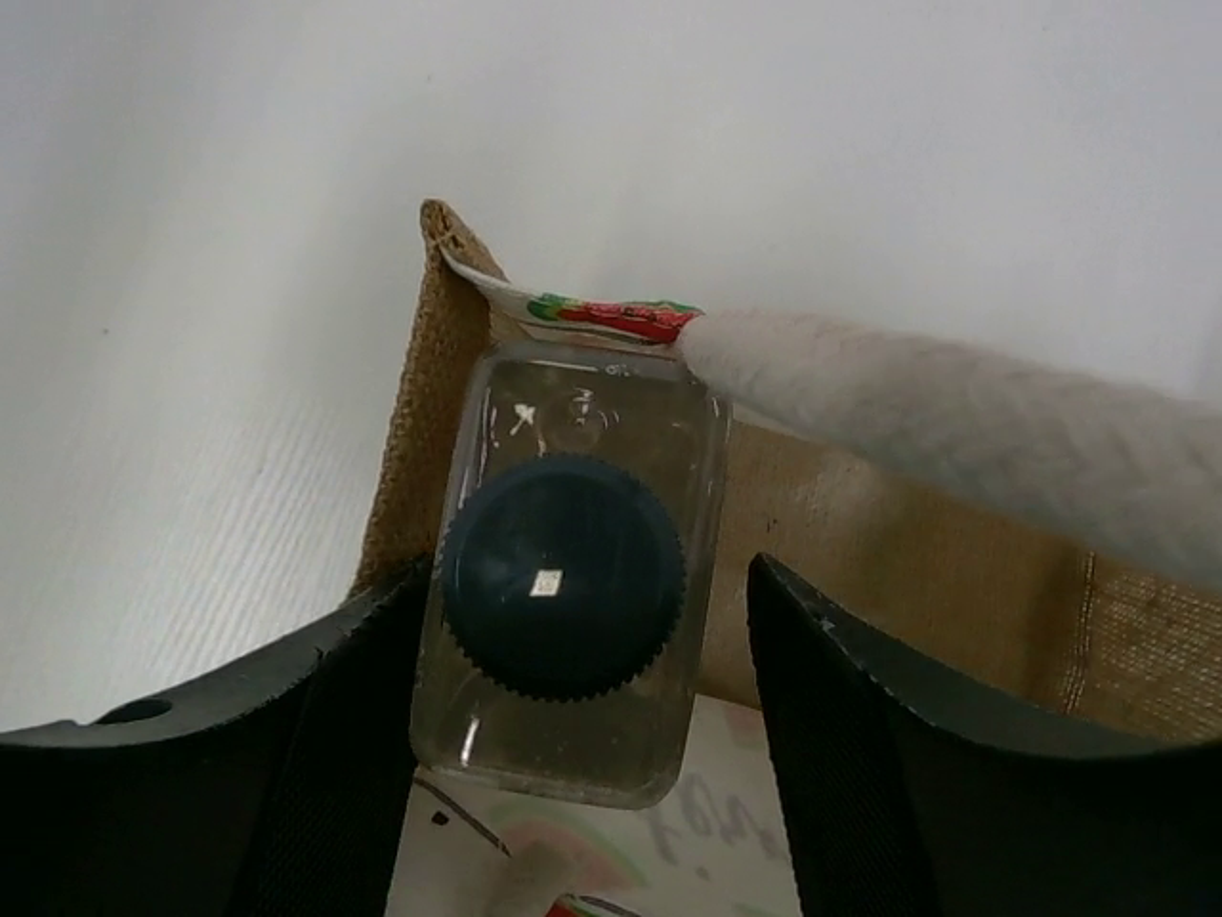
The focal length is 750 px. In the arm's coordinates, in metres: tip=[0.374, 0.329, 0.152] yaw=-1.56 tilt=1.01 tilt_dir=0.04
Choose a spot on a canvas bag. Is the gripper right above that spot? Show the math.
Canvas bag: pixel (1075, 631)
Where the gripper would land: (592, 566)
Offset right in the picture ≈ 0.163 m
Offset up in the picture ≈ -0.023 m
Picture right, in the arm's axes = (cos(yaw), sin(yaw)) = (cos(-1.56), sin(-1.56)) = (0.011, -1.000)
Picture up, in the arm's axes = (-sin(yaw), cos(yaw)) = (1.000, 0.011)
Move = offset right · picture right + offset up · picture up = 0.163 · (0.011, -1.000) + (-0.023) · (1.000, 0.011) = (-0.021, -0.163) m
Target = tip + move = (0.374, 0.329) + (-0.021, -0.163) = (0.353, 0.166) m
Distance to move = √((-0.021)² + (-0.163)²) = 0.164 m
Lined up (within 0.02 m)? 0.164 ≥ 0.02, so no
